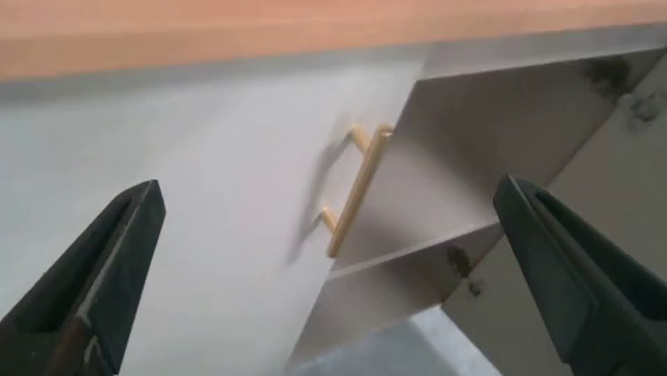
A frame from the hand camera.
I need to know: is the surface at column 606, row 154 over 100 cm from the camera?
no

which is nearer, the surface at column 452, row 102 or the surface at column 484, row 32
surface at column 484, row 32

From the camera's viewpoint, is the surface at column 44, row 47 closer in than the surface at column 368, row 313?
yes

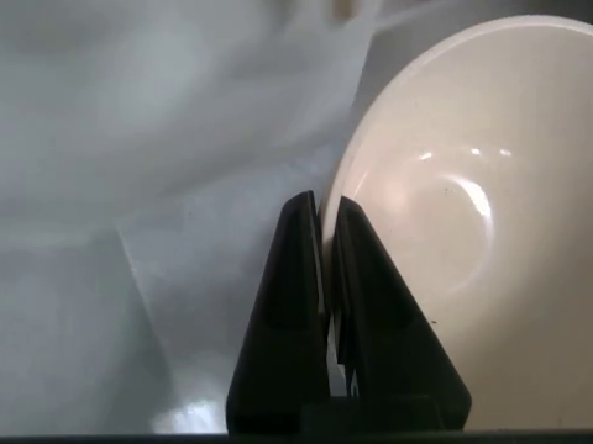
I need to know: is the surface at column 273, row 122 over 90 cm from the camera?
no

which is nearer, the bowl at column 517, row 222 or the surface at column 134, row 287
bowl at column 517, row 222

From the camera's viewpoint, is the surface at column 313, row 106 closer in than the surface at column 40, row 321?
yes

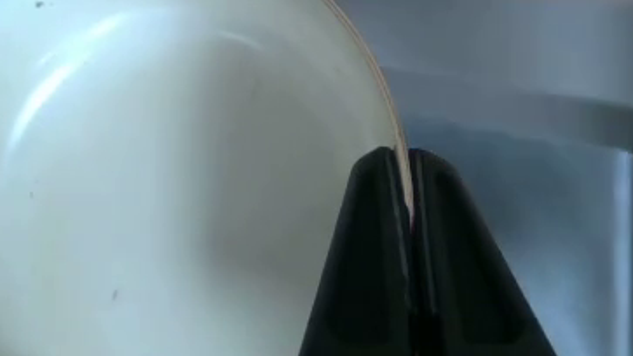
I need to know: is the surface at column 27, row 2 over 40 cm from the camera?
no

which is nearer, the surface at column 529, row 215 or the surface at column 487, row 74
surface at column 487, row 74

